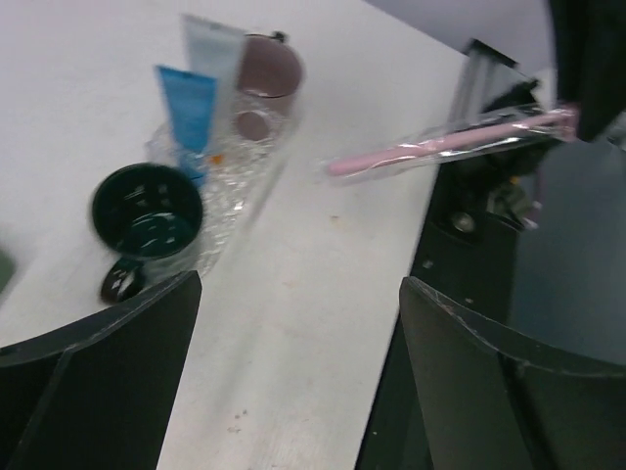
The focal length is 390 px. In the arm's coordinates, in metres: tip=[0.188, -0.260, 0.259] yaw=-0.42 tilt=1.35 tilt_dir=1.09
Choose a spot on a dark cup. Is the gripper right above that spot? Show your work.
Dark cup: pixel (147, 208)
Spot straight below the gripper: (239, 367)
Offset right in the image ≈ -0.104 m
Offset up in the image ≈ 0.139 m
Image right, in the arm's axes = (cos(yaw), sin(yaw)) = (cos(-0.42), sin(-0.42)) = (0.913, -0.408)
Image up, in the arm's axes = (-sin(yaw), cos(yaw)) = (0.408, 0.913)
Move = offset right · image right + offset up · image up = -0.104 · (0.913, -0.408) + 0.139 · (0.408, 0.913) = (-0.038, 0.169) m
New position = tip + move = (0.188, -0.260) + (-0.038, 0.169) = (0.150, -0.091) m
Length of the move = √((-0.038)² + 0.169²) = 0.173 m
Lined up (within 0.02 m)? 0.173 ≥ 0.02, so no
